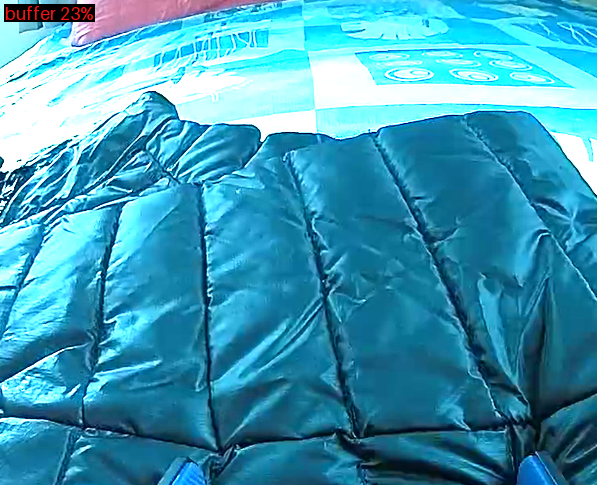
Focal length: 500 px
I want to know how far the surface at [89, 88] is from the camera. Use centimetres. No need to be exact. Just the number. 57
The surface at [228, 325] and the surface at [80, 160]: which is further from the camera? surface at [80, 160]
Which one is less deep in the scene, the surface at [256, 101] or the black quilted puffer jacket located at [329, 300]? black quilted puffer jacket located at [329, 300]
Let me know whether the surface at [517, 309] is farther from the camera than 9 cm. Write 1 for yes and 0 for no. 1
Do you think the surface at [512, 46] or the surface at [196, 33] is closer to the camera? surface at [512, 46]
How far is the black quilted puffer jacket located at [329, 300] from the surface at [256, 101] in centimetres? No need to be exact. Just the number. 26
